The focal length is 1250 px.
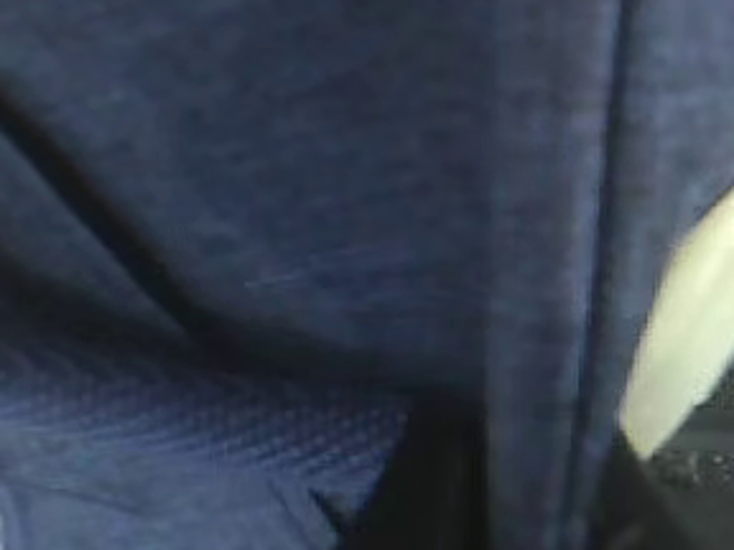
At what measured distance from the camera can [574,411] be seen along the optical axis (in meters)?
0.095

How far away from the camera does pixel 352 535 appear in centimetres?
9.5

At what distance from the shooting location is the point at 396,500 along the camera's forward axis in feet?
0.324

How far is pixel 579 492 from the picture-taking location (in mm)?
99

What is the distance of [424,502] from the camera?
0.321ft

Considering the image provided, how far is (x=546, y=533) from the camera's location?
9.6 cm

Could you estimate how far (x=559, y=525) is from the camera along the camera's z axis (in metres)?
0.093
